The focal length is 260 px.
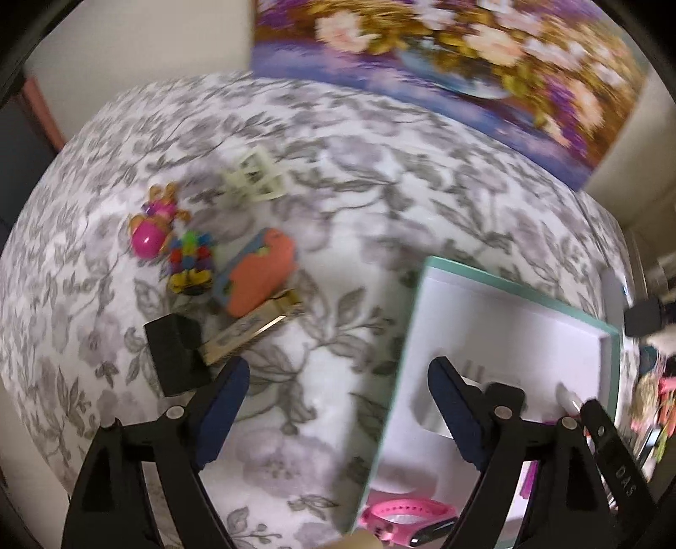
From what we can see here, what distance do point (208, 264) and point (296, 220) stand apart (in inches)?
3.31

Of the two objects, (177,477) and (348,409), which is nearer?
(177,477)

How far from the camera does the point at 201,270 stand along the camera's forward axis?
0.551 feet

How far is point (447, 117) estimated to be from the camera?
0.294 metres

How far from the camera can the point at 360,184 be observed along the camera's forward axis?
23.1 centimetres

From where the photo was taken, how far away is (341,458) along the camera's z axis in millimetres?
156

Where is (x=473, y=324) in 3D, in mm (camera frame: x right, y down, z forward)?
(112, 28, 191)

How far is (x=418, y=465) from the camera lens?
0.153 meters

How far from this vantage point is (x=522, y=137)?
0.262 metres

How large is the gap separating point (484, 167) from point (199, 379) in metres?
0.364

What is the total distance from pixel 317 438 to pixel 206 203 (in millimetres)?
228

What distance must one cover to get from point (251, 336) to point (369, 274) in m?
0.100

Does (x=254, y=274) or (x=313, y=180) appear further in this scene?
(x=313, y=180)

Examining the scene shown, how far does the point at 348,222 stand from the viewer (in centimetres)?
21.7

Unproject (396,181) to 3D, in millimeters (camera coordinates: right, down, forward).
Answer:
(60, -109, 238)

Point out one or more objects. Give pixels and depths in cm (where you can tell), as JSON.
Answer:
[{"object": "pink ball toy", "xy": [148, 240], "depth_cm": 17.3}, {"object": "cream clip", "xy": [254, 177], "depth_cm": 20.3}, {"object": "gold box", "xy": [254, 327], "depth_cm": 16.4}, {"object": "white charger", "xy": [427, 416], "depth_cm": 16.6}, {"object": "orange toy", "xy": [258, 274], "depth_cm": 17.7}, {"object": "pink watch", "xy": [406, 515]}]

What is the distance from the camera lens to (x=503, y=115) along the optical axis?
250 millimetres
